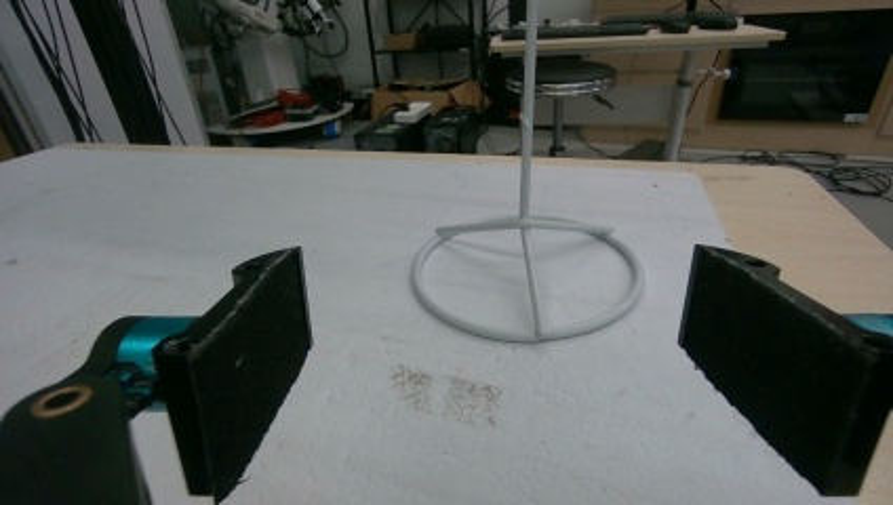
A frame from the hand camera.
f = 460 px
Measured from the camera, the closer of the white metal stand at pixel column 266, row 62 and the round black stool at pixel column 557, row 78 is the round black stool.
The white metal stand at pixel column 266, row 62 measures 0.31 m across.
